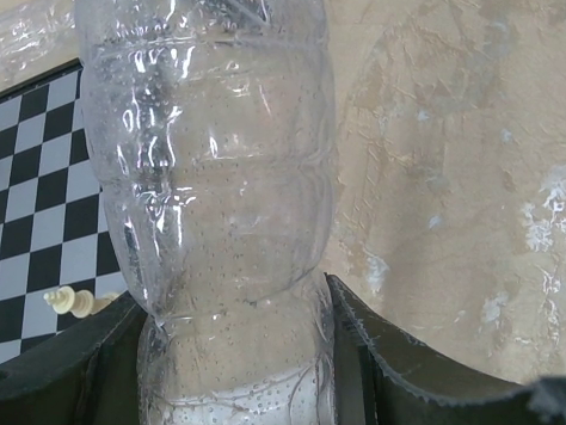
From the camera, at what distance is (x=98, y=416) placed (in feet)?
0.285

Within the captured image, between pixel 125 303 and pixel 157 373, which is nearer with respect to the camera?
pixel 157 373

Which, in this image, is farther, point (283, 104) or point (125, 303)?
point (125, 303)

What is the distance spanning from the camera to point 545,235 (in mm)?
265

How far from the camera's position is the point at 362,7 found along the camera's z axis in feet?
1.202

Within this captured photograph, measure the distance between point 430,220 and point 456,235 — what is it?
18mm

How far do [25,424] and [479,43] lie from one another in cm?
34.1

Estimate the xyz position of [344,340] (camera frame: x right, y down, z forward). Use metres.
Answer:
(0.014, 0.029, 0.107)

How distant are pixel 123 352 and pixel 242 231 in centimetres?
4.1

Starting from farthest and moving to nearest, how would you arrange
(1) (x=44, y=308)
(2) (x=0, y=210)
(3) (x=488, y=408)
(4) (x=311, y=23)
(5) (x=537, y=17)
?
(2) (x=0, y=210) → (1) (x=44, y=308) → (5) (x=537, y=17) → (4) (x=311, y=23) → (3) (x=488, y=408)

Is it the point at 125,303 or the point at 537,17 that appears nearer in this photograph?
the point at 125,303

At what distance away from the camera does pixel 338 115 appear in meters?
0.341

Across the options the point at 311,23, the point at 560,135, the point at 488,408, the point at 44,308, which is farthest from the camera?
the point at 44,308

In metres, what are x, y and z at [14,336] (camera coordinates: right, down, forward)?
(-0.210, 0.097, 0.357)

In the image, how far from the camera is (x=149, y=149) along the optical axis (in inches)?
3.42

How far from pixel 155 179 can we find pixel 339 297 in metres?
0.058

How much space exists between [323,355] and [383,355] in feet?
0.068

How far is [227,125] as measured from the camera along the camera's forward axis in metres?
0.088

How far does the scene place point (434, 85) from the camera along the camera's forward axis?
1.055 feet

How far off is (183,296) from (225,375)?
1.8 centimetres

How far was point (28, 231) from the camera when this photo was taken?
0.390 metres

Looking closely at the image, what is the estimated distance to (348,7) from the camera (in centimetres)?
37.1

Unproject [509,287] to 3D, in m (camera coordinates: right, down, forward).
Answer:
(0.127, 0.042, 0.263)
